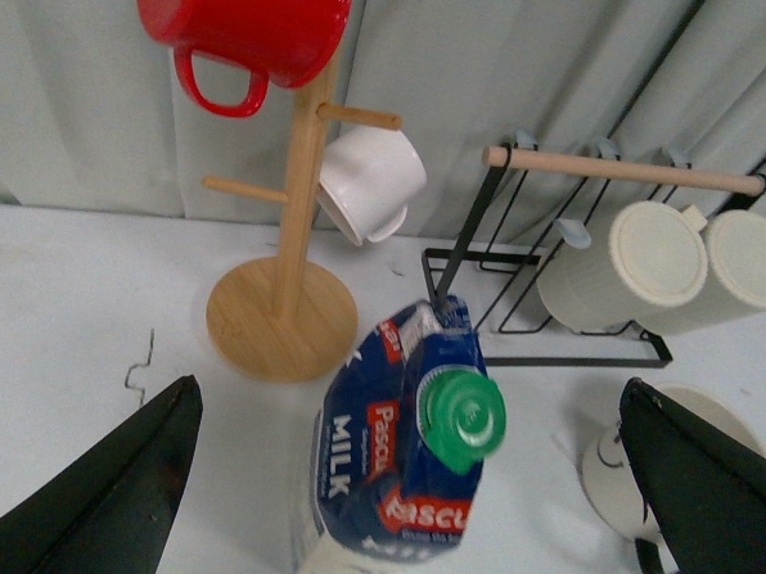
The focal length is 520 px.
> If the green cap at (462, 410) and the cup traded places, would the cup end up to the left or right of the green cap at (462, 410)?
[1] right
[2] left
1
> If the cup and the green cap at (462, 410) were packed in a box in reverse order from how the photo shows them, which side would the green cap at (462, 410) be on, left or right?
[1] left
[2] right
1
